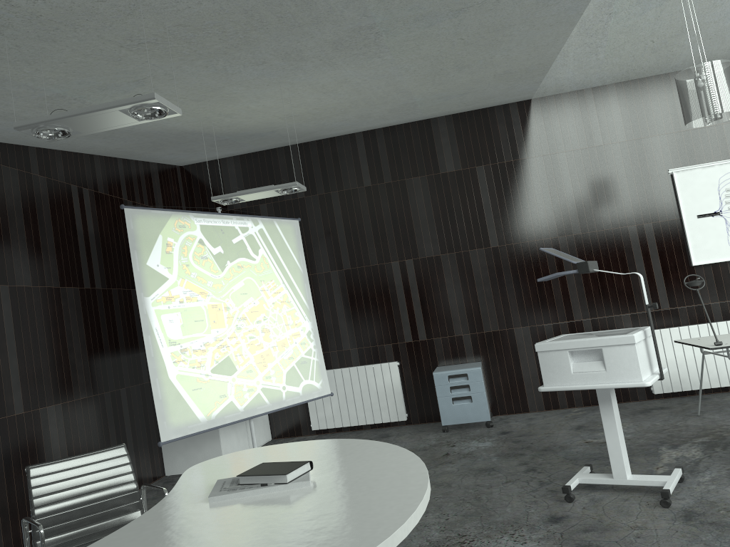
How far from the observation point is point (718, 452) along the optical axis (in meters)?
4.22

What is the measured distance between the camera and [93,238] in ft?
17.8

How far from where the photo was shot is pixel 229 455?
2.54m

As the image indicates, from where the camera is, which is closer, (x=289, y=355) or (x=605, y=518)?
(x=605, y=518)

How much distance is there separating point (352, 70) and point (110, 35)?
5.73 ft

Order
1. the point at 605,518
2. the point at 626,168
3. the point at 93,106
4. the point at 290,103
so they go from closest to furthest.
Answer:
1. the point at 93,106
2. the point at 605,518
3. the point at 290,103
4. the point at 626,168

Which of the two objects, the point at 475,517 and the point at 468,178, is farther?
the point at 468,178

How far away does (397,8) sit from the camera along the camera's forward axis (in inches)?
122

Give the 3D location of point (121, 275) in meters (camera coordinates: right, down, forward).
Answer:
(-2.22, 0.02, 5.75)

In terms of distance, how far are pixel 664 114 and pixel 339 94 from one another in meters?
3.63

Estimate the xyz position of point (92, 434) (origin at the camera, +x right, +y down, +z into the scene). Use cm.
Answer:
(-215, 127, 498)

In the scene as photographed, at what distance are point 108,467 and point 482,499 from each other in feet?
7.25

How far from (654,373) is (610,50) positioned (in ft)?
12.4

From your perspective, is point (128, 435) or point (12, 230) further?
point (128, 435)

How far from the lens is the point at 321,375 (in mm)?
6198

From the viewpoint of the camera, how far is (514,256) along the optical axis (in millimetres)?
6627

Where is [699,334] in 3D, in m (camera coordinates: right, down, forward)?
(3.28, 0.60, 6.20)

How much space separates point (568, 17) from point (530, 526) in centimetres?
292

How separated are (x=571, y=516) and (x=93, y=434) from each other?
3618 mm

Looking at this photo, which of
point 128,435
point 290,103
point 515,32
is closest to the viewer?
point 515,32

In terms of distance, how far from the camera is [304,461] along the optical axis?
6.61 feet

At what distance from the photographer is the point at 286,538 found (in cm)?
146

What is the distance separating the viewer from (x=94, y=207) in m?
5.54
